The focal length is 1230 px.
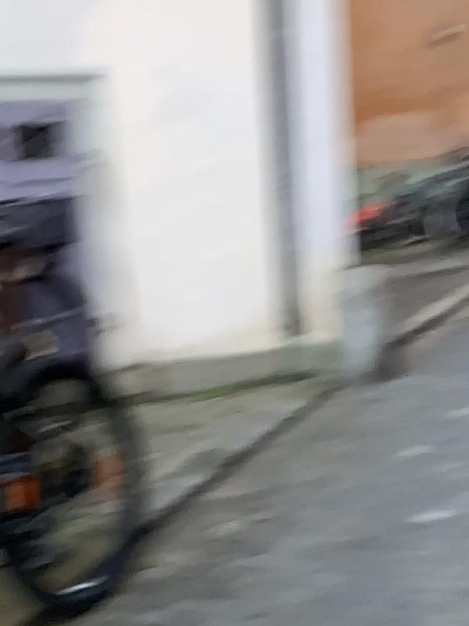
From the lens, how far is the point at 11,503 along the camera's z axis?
3018mm

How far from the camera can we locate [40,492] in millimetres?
3164

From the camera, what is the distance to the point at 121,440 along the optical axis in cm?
363

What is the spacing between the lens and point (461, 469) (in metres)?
4.61

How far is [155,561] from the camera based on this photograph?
3.80 meters

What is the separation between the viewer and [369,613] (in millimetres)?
3282

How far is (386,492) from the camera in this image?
4.39 meters
